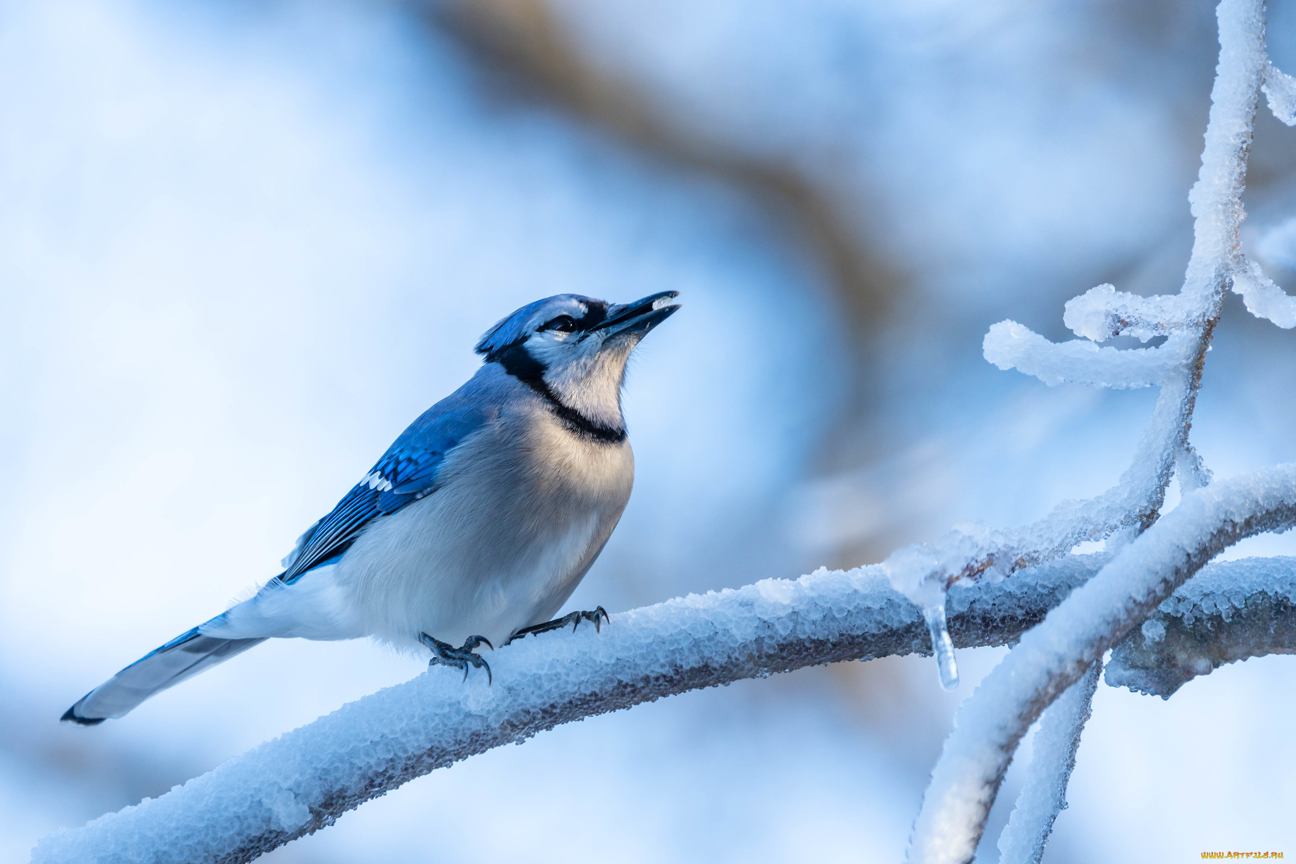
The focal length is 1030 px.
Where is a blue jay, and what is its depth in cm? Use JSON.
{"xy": [456, 509], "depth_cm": 33.3}
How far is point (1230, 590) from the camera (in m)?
0.23
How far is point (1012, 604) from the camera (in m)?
0.23
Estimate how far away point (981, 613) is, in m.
0.23
